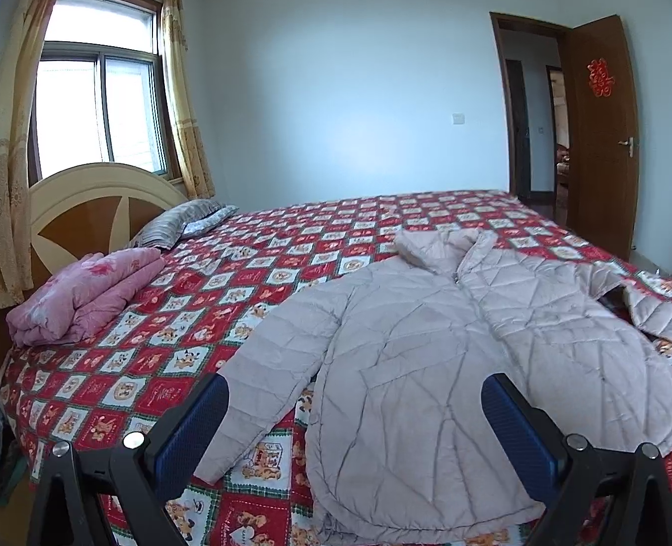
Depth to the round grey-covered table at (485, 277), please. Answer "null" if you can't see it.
null
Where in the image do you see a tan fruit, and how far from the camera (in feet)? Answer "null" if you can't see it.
null
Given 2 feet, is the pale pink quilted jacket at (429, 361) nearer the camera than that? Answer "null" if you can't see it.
yep
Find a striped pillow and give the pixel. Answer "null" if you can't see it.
(182, 222)
